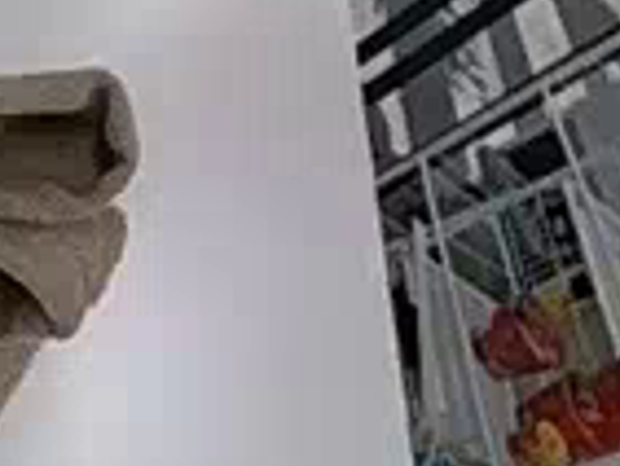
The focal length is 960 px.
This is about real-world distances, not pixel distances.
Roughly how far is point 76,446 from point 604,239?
6.286ft

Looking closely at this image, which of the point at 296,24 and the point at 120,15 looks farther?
the point at 296,24

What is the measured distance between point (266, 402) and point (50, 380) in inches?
5.52

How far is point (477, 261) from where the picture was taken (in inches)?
97.48

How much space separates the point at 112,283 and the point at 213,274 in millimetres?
81

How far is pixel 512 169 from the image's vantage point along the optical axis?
2.808 meters

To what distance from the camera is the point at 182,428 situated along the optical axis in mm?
458

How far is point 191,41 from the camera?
63.0cm

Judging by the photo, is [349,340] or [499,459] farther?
[499,459]

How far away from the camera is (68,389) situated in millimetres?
413

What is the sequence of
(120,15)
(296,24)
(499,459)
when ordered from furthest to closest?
(499,459) → (296,24) → (120,15)

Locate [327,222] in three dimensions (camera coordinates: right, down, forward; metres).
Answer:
(0.009, -0.008, 0.653)

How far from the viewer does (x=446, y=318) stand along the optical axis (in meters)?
2.246

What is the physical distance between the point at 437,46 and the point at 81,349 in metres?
2.265

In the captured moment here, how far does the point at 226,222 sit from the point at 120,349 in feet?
0.446

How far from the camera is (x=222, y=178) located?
1.906 ft

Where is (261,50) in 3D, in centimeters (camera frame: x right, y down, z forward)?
(-3.7, -13.5, 70.4)

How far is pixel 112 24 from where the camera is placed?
569 millimetres

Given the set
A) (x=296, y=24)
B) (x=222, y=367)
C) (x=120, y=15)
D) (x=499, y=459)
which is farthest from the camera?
(x=499, y=459)

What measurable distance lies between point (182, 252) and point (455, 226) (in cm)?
167.2

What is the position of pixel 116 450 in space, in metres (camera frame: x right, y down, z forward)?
(-0.085, 0.095, 0.419)

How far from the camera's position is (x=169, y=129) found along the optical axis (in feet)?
1.852
